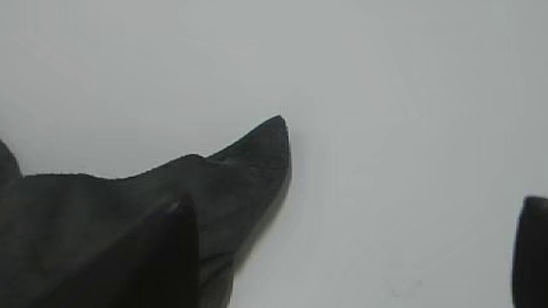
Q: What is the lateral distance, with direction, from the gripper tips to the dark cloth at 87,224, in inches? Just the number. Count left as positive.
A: 4.9
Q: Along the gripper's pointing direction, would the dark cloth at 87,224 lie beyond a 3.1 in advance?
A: Yes.
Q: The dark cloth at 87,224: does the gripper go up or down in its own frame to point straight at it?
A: down
